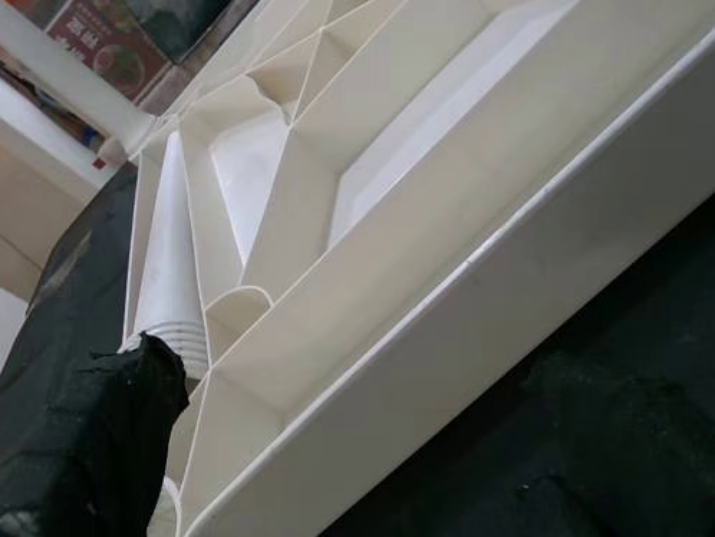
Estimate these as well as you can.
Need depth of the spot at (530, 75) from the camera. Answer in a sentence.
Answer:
Seen from the camera, the spot at (530, 75) lies at a depth of 6.5 inches.
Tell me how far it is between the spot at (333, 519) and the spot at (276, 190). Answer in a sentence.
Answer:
The straight-line distance between the spot at (333, 519) and the spot at (276, 190) is 5.4 inches.
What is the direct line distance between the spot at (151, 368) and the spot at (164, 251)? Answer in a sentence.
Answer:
Measured point to point, the spot at (151, 368) and the spot at (164, 251) are 8.1 inches apart.
